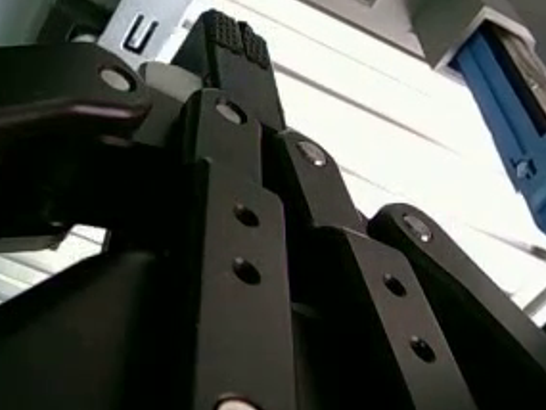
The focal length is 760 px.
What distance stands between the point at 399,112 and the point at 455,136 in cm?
3.7

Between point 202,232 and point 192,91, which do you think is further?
point 192,91

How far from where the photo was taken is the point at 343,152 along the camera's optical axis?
0.436 meters

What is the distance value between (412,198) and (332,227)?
359mm

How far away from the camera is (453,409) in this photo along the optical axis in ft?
0.271

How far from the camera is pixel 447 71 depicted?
355 mm

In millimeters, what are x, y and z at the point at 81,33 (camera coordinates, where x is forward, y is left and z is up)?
(194, 51, 46)

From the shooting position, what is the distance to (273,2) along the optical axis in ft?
1.229

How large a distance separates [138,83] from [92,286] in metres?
0.043

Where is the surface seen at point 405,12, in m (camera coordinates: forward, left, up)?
(0.378, -0.065, 0.096)

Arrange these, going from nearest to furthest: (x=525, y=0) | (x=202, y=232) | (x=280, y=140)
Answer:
(x=202, y=232) → (x=280, y=140) → (x=525, y=0)

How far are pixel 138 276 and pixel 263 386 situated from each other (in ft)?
0.075

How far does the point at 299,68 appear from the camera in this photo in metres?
0.399

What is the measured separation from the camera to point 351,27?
386 millimetres

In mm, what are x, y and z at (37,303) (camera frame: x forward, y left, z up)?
(77, 24, -10)

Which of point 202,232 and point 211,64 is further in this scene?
point 211,64

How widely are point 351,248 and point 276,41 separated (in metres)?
0.300

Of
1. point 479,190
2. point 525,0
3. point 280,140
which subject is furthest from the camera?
point 479,190

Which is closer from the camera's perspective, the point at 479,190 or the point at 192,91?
the point at 192,91

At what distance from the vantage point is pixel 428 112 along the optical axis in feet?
1.385

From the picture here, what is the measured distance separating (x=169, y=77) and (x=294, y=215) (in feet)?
0.121

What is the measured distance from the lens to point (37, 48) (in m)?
0.105

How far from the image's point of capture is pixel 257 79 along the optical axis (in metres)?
0.143
